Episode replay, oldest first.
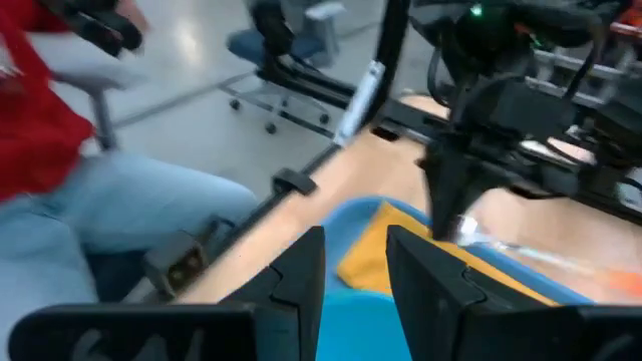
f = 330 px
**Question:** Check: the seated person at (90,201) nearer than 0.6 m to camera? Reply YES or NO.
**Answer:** YES

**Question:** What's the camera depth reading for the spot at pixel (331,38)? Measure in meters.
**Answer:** 1.9 m

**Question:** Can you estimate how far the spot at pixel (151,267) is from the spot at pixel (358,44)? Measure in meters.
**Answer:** 3.4 m

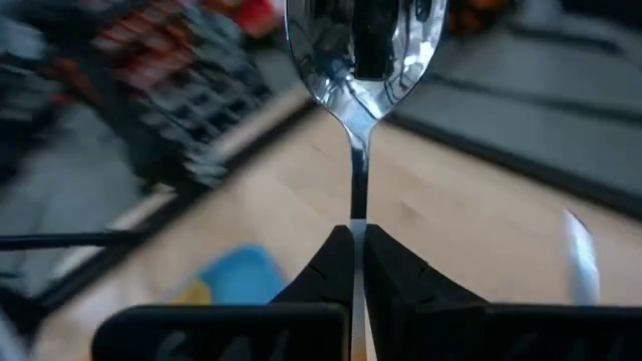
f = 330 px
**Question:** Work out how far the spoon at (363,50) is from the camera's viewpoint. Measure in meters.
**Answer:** 0.1 m

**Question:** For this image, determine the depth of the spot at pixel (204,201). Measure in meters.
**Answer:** 0.7 m

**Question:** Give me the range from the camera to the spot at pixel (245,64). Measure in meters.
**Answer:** 2.1 m

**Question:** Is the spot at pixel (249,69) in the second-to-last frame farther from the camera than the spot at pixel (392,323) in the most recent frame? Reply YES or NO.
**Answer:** YES

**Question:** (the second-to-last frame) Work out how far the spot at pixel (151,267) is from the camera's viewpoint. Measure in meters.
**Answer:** 0.3 m

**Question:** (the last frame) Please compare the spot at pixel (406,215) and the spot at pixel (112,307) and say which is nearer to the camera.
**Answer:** The spot at pixel (406,215)

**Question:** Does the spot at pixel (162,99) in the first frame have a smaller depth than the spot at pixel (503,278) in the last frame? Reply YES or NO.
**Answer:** NO

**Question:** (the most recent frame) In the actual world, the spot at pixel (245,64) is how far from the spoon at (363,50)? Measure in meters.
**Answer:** 2.2 m

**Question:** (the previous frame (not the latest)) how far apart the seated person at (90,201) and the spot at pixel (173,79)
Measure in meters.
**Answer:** 2.3 m

